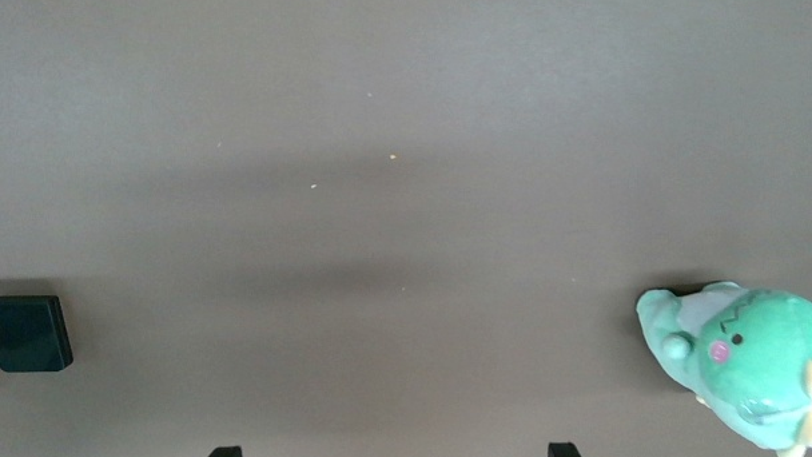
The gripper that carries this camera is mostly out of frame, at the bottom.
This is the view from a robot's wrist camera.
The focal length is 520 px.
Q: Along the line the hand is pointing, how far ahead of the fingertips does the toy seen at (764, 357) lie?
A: 19.7 cm
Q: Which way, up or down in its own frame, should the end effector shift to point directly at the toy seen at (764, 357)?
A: down
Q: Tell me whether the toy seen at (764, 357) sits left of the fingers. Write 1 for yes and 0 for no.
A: 0
